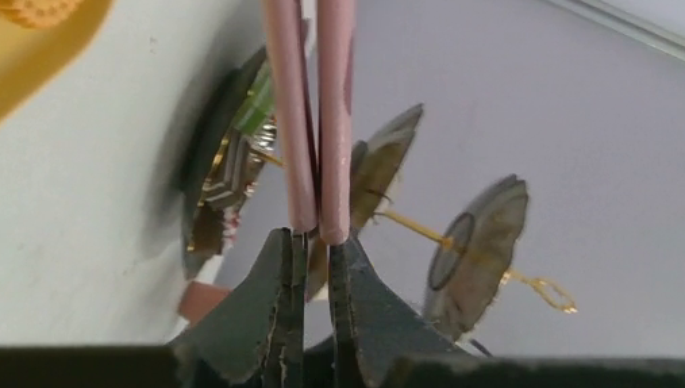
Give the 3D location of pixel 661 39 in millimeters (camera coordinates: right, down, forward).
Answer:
(455, -220, 831)

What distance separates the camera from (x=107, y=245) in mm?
374

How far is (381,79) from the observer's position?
2.802ft

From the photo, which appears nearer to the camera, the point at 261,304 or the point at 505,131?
the point at 261,304

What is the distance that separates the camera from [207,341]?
7.8 centimetres

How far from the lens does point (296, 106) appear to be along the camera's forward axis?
0.100 m

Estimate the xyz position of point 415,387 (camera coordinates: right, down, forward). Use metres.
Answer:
(0.004, 0.011, 0.033)

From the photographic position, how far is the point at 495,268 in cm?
45.0

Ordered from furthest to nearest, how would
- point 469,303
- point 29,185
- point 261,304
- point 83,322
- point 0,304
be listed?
1. point 469,303
2. point 83,322
3. point 0,304
4. point 29,185
5. point 261,304

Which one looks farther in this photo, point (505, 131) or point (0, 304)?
point (505, 131)

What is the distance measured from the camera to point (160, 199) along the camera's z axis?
1.453 ft

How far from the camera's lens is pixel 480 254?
47.9 cm

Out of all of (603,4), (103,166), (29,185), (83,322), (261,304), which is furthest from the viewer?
(603,4)

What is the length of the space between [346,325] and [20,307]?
0.839 feet

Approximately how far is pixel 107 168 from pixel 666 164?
812 millimetres

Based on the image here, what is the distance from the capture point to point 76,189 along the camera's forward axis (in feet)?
0.948

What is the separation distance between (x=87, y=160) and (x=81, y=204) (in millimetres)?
29

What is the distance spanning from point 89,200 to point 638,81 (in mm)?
795

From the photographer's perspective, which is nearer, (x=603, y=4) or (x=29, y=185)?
(x=29, y=185)

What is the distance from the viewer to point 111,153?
31.3cm

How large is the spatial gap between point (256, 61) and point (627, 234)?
68.5 cm

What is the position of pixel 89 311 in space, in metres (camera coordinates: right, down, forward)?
(-0.171, 0.079, 0.395)
